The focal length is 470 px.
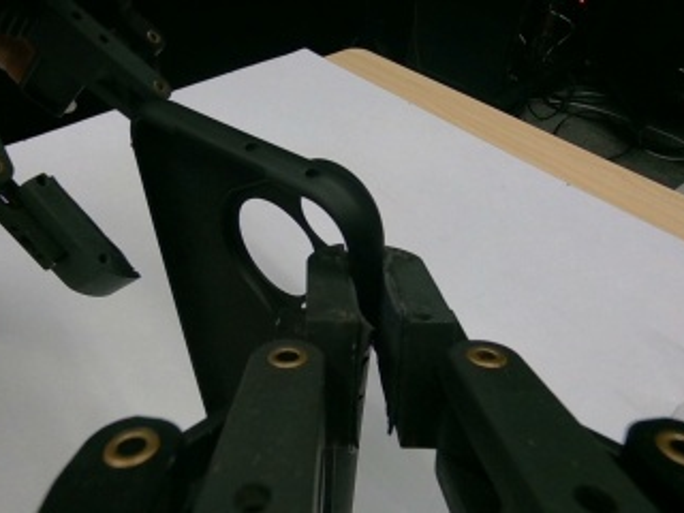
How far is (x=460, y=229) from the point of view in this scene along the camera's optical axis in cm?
38.4

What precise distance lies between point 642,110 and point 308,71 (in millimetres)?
1592

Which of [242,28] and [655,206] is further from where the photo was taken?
[242,28]

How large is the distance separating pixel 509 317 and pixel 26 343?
0.328 meters

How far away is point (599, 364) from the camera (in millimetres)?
298

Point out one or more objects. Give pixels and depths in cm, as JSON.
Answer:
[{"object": "case", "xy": [199, 246], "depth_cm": 14.1}]

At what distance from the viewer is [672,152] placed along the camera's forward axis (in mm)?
1592

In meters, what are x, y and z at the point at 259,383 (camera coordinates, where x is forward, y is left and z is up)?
(0.065, 0.012, -0.018)

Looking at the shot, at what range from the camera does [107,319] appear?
0.317 m

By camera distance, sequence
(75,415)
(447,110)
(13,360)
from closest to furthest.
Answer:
(75,415) < (13,360) < (447,110)

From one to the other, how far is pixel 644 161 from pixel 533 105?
0.437 metres

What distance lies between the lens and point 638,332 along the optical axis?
315 millimetres

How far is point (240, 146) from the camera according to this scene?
9.9 centimetres

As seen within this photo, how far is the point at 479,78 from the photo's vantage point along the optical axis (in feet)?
5.182

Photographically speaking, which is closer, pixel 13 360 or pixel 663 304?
pixel 13 360

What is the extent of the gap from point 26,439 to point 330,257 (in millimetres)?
254

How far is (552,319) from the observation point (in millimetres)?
322

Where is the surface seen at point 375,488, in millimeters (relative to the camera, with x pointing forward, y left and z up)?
(244, -17, -122)
